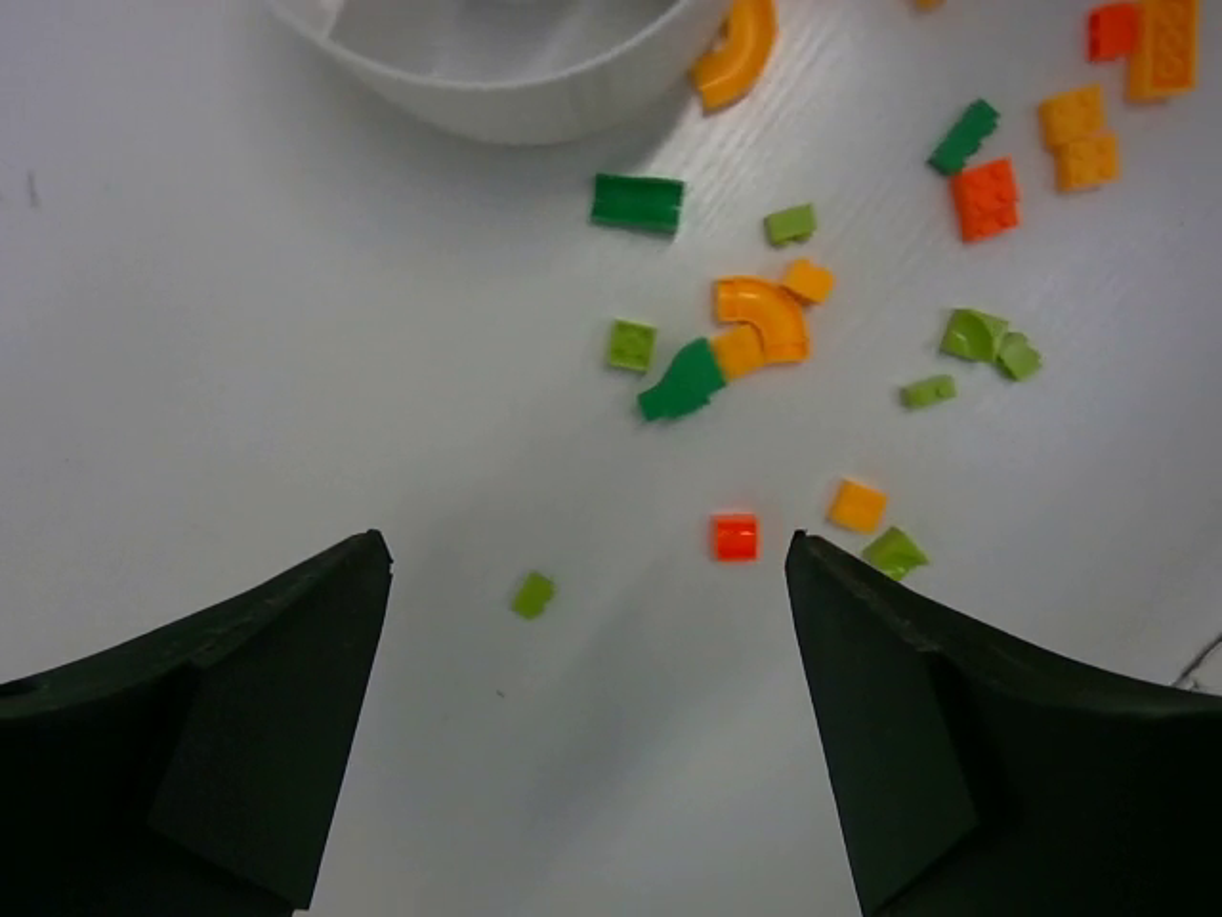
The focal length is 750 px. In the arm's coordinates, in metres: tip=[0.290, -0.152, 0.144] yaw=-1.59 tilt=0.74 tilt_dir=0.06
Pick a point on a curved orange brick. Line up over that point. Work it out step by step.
Curved orange brick: at (753, 300)
Spot straight below the gripper: (625, 457)
Error right in the image ≈ 0.047 m
Error up in the image ≈ 0.057 m
Image right, in the arm's axes = (cos(yaw), sin(yaw)) = (cos(-1.59), sin(-1.59)) = (-0.019, -1.000)
Image up, in the arm's axes = (-sin(yaw), cos(yaw)) = (1.000, -0.019)
Move = error right * image right + error up * image up = 0.047 * (-0.019, -1.000) + 0.057 * (1.000, -0.019) = (0.056, -0.048) m
Goal = tip + move = (0.290, -0.152) + (0.056, -0.048) = (0.346, -0.200) m
Length of the move = sqrt(0.056^2 + (-0.048)^2) = 0.074 m
Lined up before the move (within 0.02 m)? 0.074 >= 0.02, so no
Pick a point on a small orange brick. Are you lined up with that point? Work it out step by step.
Small orange brick: at (860, 507)
Spot straight below the gripper: (625, 457)
Error right in the image ≈ 0.089 m
Error up in the image ≈ -0.018 m
Image right, in the arm's axes = (cos(yaw), sin(yaw)) = (cos(-1.59), sin(-1.59)) = (-0.019, -1.000)
Image up, in the arm's axes = (-sin(yaw), cos(yaw)) = (1.000, -0.019)
Move = error right * image right + error up * image up = 0.089 * (-0.019, -1.000) + (-0.018) * (1.000, -0.019) = (-0.020, -0.089) m
Goal = tip + move = (0.290, -0.152) + (-0.020, -0.089) = (0.270, -0.241) m
Length of the move = sqrt((-0.020)^2 + (-0.089)^2) = 0.091 m
Lined up (within 0.02 m)? 0.091 >= 0.02, so no
